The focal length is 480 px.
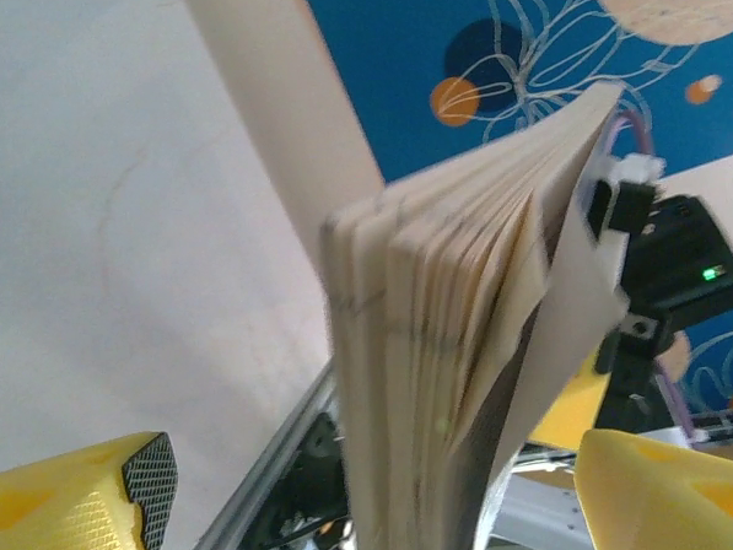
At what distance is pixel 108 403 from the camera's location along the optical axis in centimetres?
37.2

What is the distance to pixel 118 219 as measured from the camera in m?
0.431

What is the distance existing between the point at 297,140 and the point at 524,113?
321mm

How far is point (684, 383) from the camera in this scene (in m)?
0.689

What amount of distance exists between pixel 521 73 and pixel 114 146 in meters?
0.474

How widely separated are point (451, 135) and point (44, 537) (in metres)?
0.653

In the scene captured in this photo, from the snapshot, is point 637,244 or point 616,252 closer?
point 616,252

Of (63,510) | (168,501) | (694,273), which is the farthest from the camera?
(694,273)

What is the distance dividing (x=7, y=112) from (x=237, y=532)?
401 millimetres

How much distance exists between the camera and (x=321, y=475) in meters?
0.498

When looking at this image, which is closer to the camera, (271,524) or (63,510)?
(63,510)

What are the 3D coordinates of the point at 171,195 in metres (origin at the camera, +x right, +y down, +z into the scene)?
(-0.201, -0.081, 0.495)

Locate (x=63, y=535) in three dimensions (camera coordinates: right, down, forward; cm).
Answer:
(-4.0, 3.5, 6.3)

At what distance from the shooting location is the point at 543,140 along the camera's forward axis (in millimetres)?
111

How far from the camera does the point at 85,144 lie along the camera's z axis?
0.421 meters

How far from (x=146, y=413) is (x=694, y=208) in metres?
0.420

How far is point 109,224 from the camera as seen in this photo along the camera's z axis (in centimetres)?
42.0

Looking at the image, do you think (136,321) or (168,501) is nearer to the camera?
(168,501)

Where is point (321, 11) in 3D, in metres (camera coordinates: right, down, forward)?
(-0.061, -0.351, 0.640)

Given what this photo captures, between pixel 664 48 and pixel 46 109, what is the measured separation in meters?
0.640

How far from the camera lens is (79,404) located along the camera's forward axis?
1.156 ft

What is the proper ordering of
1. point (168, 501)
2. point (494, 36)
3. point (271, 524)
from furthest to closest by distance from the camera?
point (494, 36) > point (271, 524) > point (168, 501)

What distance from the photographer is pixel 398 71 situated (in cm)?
64.1
